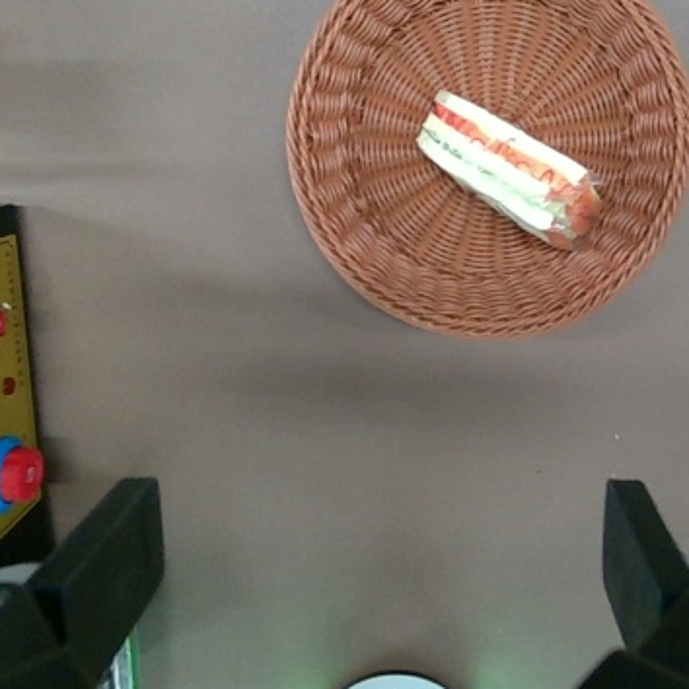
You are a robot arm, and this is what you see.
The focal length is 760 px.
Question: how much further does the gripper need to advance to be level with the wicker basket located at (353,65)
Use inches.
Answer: about 16.8 inches

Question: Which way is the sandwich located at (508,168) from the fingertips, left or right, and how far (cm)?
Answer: 5.8 centimeters right

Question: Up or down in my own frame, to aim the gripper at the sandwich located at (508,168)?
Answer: up

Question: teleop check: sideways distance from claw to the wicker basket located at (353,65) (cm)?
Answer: 5.4 centimeters left

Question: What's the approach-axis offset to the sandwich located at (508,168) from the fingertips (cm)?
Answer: about 36.6 centimeters

